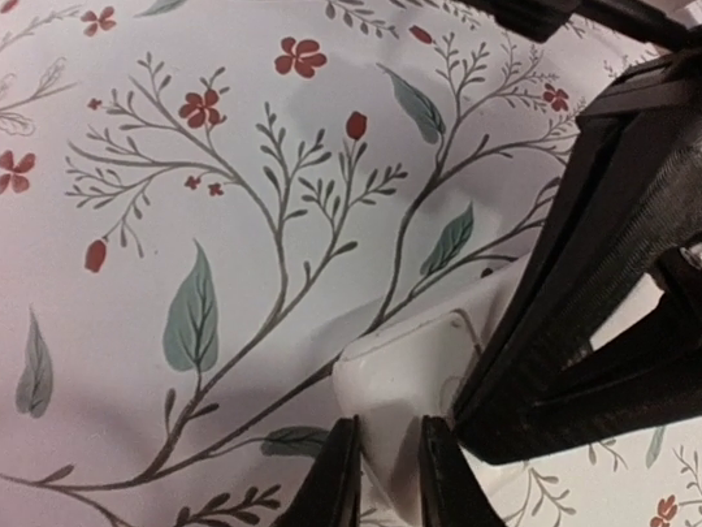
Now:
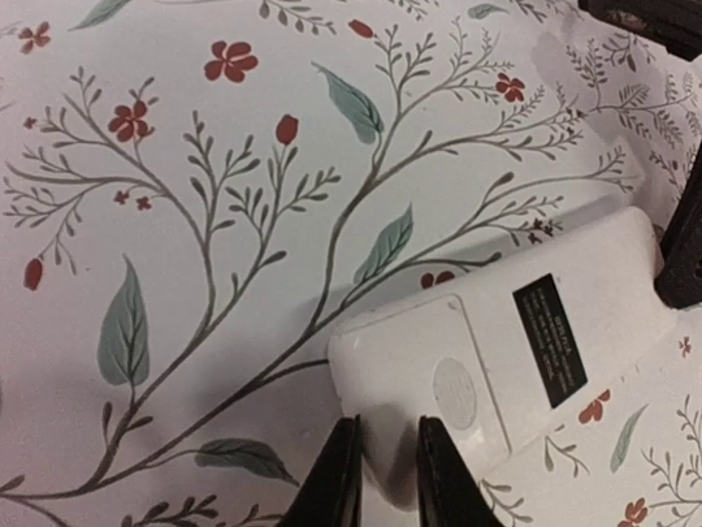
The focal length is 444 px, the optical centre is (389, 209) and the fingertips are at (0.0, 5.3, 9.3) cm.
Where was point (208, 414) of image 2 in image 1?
[277, 401]
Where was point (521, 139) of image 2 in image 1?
[567, 147]
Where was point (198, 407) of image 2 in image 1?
[266, 395]
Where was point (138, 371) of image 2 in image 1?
[206, 357]
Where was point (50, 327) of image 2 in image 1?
[112, 310]
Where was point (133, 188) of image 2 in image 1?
[204, 173]
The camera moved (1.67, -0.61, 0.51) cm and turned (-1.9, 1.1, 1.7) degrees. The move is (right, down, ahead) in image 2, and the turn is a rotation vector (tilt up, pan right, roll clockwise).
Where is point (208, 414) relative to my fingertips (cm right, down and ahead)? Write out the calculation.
Same point in image 1: (277, 401)
Lens distortion: too large to triangulate
Estimated depth ≈ 9.7 cm
Right of the camera ≈ -4.5 cm
Down from the camera ≈ 5.1 cm
Offset = (right, down, depth) − fingertips = (-4.5, 5.1, 9.7) − (0.0, 5.3, 9.3) = (-4.5, -0.2, 0.4) cm
Between the fingers? maybe
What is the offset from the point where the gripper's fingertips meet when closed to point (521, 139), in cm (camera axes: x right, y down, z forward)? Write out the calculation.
Same point in image 1: (567, 147)
Lens distortion: too large to triangulate
Estimated depth ≈ 16.0 cm
Right of the camera ≈ 4.9 cm
Down from the camera ≈ -2.6 cm
Offset = (right, down, depth) − fingertips = (4.9, -2.6, 16.0) − (0.0, 5.3, 9.3) = (4.9, -7.9, 6.7) cm
Between the fingers? no
